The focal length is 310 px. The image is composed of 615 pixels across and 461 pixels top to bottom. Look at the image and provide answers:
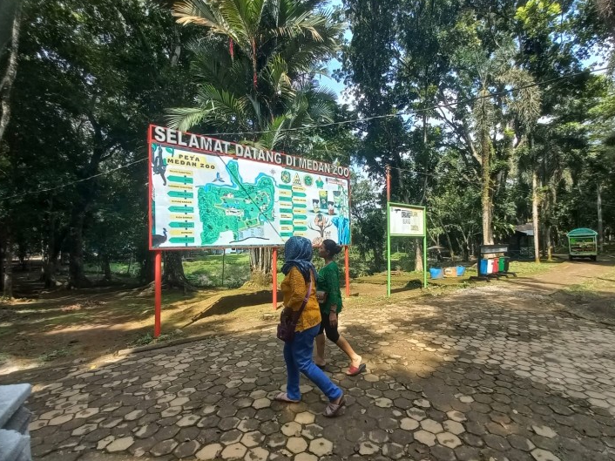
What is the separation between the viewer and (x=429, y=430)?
7.89 feet

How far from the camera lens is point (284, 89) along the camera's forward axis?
9.76 meters

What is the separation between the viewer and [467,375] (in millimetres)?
3332

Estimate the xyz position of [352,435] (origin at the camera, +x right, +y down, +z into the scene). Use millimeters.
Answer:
(362, 1627, 2415)

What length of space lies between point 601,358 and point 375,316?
3394 mm

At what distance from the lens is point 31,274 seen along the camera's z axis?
2540 centimetres

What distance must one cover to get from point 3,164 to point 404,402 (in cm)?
1611

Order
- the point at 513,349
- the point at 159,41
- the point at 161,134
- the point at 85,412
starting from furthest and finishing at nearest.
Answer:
the point at 159,41, the point at 161,134, the point at 513,349, the point at 85,412

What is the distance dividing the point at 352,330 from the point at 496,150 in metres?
17.9

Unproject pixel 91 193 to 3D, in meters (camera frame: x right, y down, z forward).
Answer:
(-10.32, -1.78, 15.50)

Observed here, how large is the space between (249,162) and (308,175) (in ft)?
5.74

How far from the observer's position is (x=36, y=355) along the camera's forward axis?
209 inches

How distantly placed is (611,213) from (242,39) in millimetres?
36270

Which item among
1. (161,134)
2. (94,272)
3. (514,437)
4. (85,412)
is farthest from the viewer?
(94,272)

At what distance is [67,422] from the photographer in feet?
9.37

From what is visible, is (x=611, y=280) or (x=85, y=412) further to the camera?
(x=611, y=280)

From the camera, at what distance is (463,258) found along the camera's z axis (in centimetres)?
2596

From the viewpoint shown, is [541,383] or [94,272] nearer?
[541,383]

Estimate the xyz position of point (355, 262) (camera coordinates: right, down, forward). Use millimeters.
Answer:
(3569, 2359, 22274)

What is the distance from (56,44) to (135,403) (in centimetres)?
1231

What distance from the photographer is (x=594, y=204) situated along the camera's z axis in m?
25.8

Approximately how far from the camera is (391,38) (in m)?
17.5

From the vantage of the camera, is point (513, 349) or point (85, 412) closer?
point (85, 412)
